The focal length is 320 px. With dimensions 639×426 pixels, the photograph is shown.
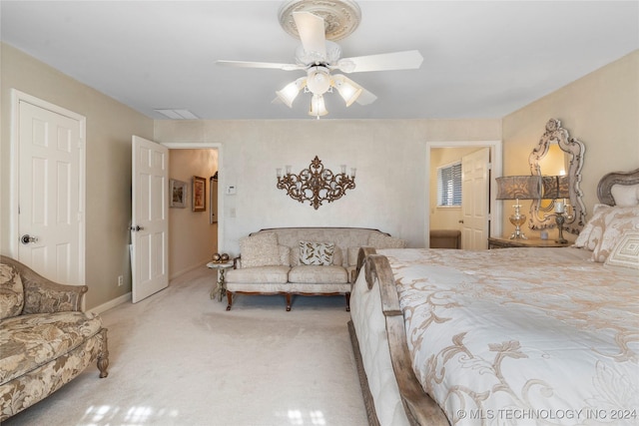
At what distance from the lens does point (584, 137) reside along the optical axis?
296cm

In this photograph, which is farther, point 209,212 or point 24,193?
point 209,212

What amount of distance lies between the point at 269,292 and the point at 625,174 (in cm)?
336

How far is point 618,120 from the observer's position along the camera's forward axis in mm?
2625

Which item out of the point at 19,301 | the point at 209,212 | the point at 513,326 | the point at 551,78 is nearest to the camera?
the point at 513,326

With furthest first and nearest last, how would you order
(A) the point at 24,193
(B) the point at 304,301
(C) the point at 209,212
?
(C) the point at 209,212 > (B) the point at 304,301 > (A) the point at 24,193

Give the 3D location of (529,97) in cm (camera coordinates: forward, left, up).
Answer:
(358, -236, 130)

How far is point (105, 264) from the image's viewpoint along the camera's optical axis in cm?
356

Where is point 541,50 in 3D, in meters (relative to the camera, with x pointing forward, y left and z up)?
(2.51, -1.75, 1.28)

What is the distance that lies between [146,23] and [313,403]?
8.75 feet

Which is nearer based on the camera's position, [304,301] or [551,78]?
[551,78]

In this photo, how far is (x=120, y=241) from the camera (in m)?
3.85

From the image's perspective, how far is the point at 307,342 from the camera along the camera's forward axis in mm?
2707

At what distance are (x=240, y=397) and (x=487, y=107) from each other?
4045 millimetres

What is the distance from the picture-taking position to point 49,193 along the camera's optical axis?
278 centimetres

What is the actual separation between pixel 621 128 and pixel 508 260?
1729 mm

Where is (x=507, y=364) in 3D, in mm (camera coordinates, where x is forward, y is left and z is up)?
(805, -476, -384)

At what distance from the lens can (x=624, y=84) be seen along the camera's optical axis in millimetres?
2578

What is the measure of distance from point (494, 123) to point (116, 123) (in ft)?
16.1

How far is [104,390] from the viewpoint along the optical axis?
2.01m

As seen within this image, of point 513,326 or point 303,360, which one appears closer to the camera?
point 513,326

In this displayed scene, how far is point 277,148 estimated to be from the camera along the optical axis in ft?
14.9

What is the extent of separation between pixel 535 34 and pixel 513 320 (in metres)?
2.28
